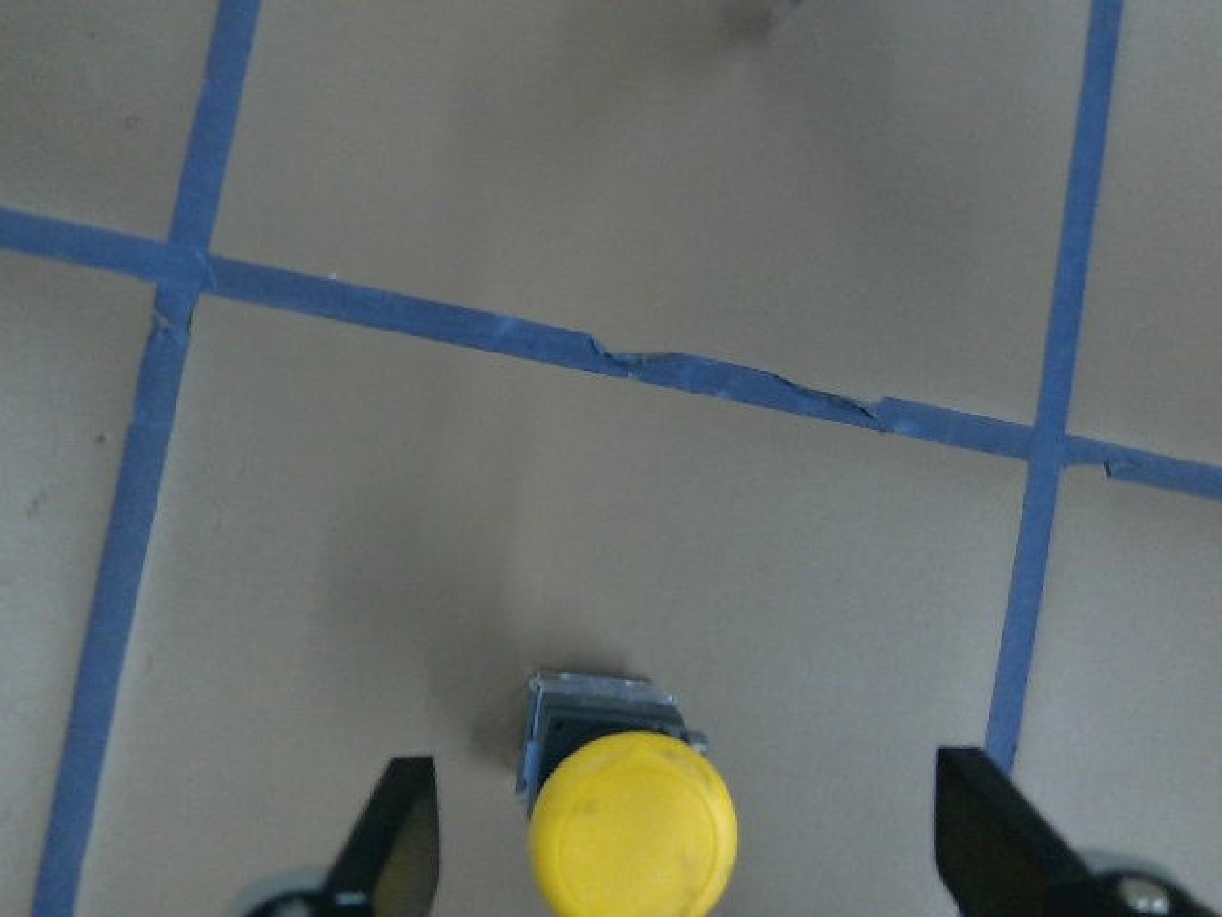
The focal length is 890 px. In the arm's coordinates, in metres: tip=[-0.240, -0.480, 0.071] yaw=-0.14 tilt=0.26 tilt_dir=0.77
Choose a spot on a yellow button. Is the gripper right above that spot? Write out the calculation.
Yellow button: pixel (631, 826)
Where the gripper would land: (675, 773)
Offset right in the picture ≈ -0.009 m
Offset up in the picture ≈ -0.008 m
Picture right, in the arm's axes = (cos(yaw), sin(yaw)) = (cos(-0.14), sin(-0.14)) = (0.990, -0.140)
Picture up, in the arm's axes = (-sin(yaw), cos(yaw)) = (0.140, 0.990)
Move = offset right × picture right + offset up × picture up = -0.009 × (0.990, -0.140) + (-0.008) × (0.140, 0.990) = (-0.010, -0.007) m
New position = tip + move = (-0.240, -0.480) + (-0.010, -0.007) = (-0.250, -0.487) m
Length of the move = √((-0.010)² + (-0.007)²) = 0.012 m
Lined up (within 0.02 m)? 0.012 < 0.02, so yes
